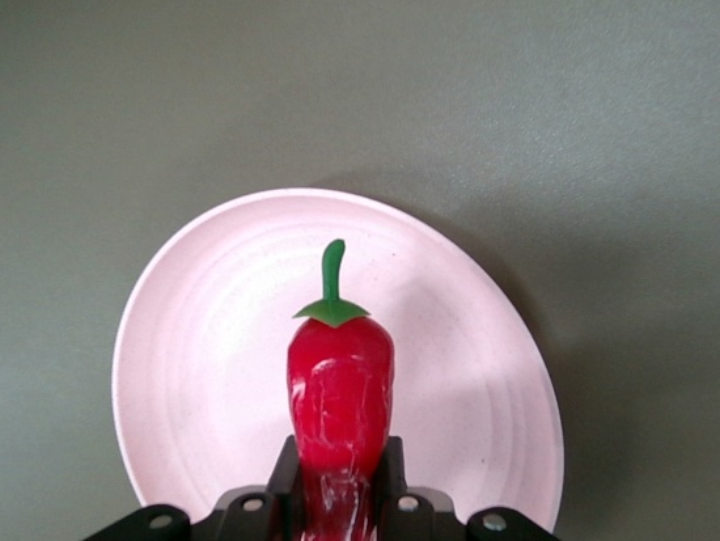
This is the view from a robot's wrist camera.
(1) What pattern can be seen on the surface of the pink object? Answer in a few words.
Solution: Faint concentric rings
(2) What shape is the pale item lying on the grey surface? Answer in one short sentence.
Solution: It is round.
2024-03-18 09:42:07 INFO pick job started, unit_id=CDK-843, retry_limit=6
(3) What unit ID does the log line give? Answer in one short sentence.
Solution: The unit ID is CDK-843.
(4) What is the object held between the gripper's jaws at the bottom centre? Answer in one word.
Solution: Pepper
(5) What's the depth of the surface at <411, 123> in this frame (centimeters)? No need to be exact. Digits only.
Solution: 20
(6) Okay, the chili near <339, 393> versus the surface at <437, 385>: which one's closer to the camera?
Solution: chili near <339, 393>
